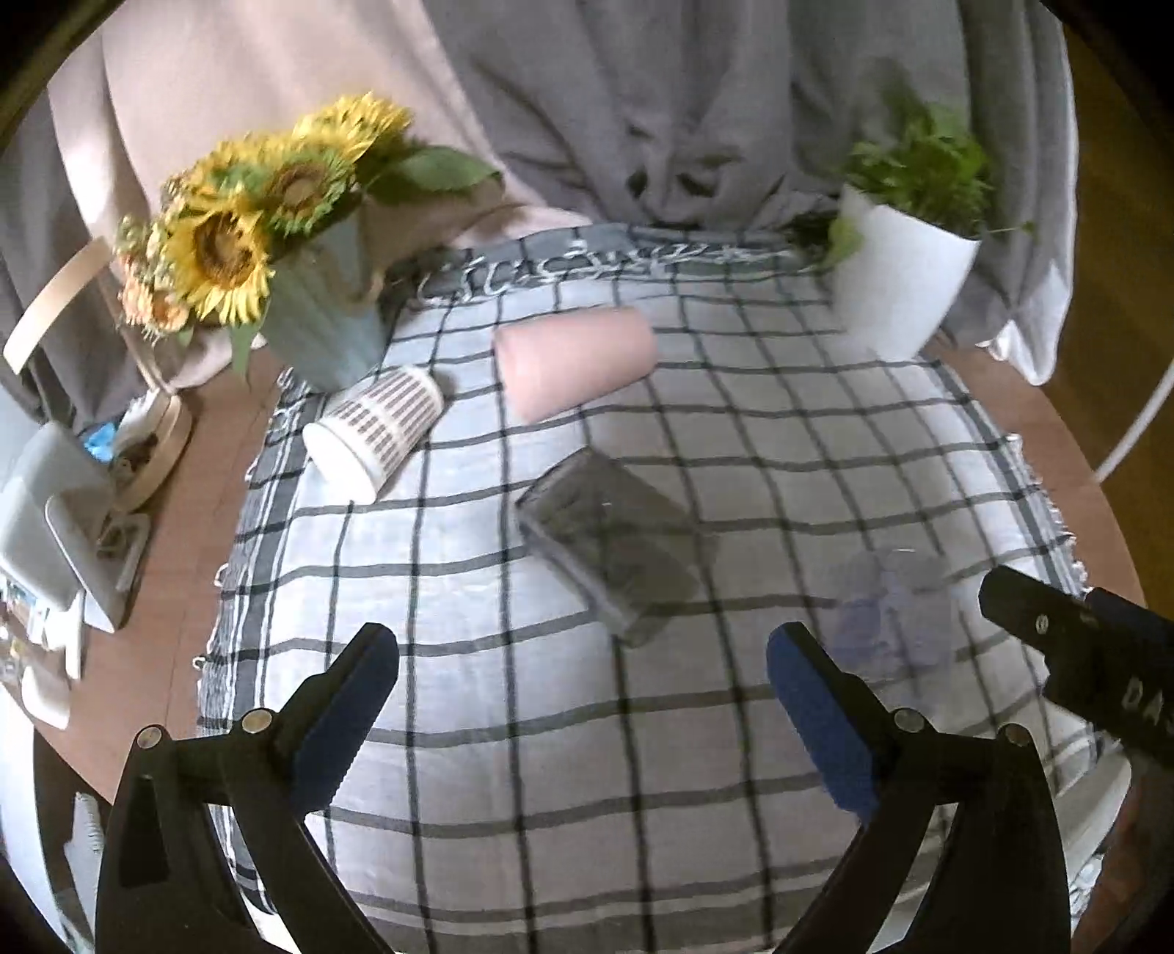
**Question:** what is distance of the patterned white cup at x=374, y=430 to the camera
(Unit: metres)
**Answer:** 0.279 metres

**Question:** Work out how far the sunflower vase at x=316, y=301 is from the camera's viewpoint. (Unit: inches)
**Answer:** 11.8 inches

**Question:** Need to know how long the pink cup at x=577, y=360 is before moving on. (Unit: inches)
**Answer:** 4.8 inches

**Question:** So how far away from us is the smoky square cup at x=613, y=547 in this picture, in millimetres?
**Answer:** 270 millimetres

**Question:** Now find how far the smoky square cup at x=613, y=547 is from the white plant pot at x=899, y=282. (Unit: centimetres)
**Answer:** 33.7 centimetres

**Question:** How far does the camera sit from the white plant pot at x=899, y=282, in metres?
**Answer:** 0.287 metres

